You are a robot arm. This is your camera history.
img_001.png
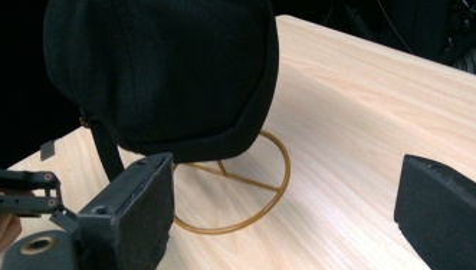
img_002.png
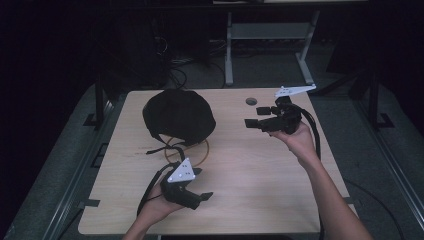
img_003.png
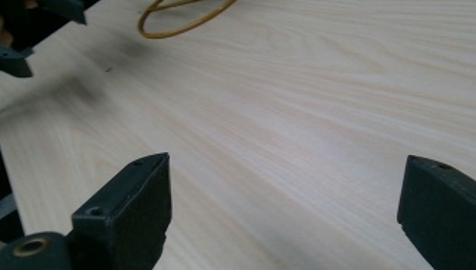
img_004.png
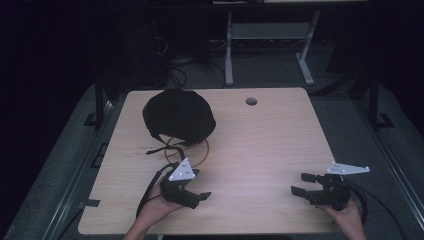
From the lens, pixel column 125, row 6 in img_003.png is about 21 inches away.
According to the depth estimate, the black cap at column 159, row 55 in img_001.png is 7 inches from the camera.
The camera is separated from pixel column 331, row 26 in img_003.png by 10 inches.
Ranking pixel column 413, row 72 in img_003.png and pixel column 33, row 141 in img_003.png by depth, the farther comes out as pixel column 33, row 141 in img_003.png.
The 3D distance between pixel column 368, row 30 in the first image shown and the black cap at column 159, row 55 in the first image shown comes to 58 inches.
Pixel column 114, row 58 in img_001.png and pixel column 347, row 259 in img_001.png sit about 9 inches from each other.
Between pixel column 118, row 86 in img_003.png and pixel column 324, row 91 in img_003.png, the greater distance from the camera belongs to pixel column 118, row 86 in img_003.png.
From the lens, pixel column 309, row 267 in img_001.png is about 11 inches away.
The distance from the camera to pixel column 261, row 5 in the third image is 13 inches.
